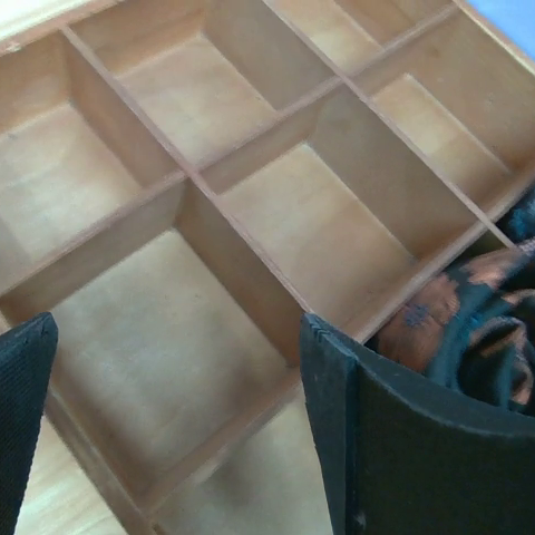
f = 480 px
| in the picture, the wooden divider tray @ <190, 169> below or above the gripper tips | above |
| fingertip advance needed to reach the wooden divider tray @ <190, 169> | 6.0 centimetres |
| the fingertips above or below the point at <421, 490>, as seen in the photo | above |
